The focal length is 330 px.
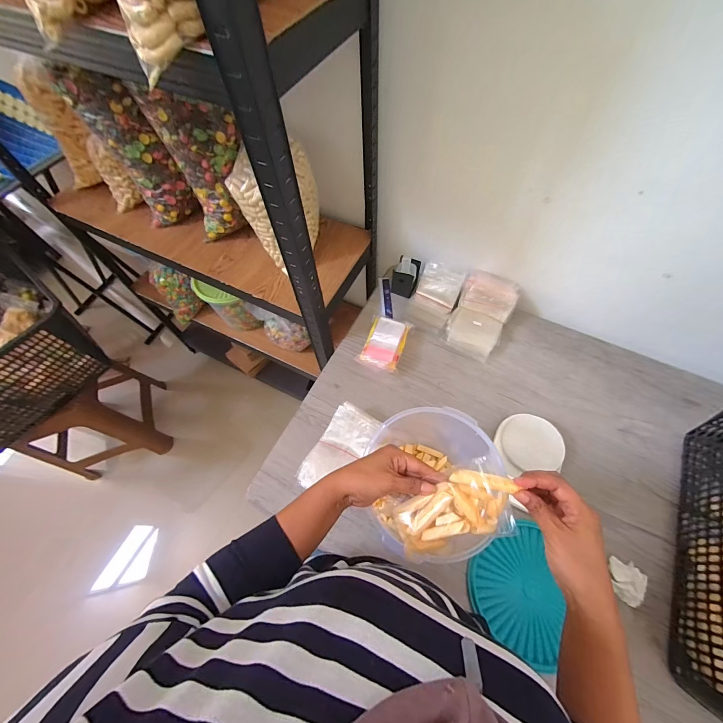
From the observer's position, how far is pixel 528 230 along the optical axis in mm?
656

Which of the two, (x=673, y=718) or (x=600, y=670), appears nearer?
(x=600, y=670)

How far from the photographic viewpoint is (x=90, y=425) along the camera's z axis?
1.160 metres

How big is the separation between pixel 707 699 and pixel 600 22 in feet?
2.991

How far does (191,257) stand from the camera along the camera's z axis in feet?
2.712

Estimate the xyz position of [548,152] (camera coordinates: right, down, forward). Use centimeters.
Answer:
(31.1, -34.8, 54.1)

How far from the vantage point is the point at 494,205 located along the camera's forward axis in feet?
2.189

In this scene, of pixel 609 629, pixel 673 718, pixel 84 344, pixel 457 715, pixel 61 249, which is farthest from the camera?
pixel 61 249

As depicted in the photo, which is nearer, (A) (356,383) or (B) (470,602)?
(B) (470,602)

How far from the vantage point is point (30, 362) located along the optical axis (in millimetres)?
859

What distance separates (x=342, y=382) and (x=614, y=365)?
2.026 ft

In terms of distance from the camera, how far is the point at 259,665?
19.5 centimetres

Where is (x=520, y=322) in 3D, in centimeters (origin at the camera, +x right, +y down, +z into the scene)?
(39.2, -9.7, 80.5)

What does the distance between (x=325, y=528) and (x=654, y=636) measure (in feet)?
1.915

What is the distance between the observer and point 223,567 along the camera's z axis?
0.364m

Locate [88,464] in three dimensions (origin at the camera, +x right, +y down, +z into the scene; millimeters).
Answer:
(-1093, 412, 1303)

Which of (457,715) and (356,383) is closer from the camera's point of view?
(457,715)

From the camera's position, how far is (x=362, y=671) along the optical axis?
0.682ft

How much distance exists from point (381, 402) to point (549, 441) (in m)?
0.346

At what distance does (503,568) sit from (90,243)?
1470 millimetres

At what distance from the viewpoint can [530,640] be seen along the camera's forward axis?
20.69 inches

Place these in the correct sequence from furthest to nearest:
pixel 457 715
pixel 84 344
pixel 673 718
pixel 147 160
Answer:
pixel 84 344, pixel 147 160, pixel 673 718, pixel 457 715

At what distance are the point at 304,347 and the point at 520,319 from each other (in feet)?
2.063
